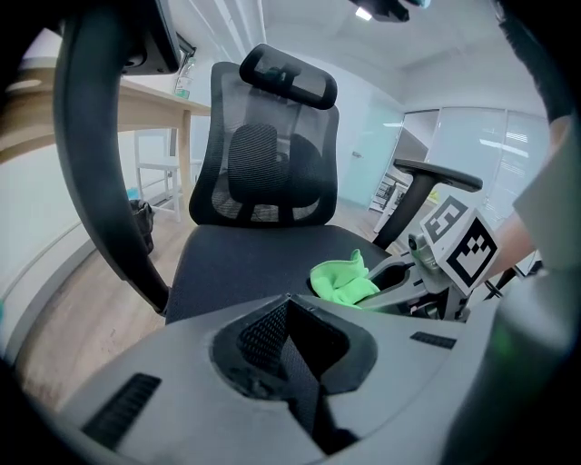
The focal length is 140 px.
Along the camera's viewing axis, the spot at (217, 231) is 27.4 centimetres out.
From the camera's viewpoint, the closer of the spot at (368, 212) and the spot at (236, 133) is the spot at (236, 133).
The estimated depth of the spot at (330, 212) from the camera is 48.6 centimetres.
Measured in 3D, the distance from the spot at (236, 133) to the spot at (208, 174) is 13.8 centimetres.
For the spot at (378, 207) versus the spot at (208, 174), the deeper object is the spot at (378, 207).
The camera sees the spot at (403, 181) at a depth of 278.3 centimetres.
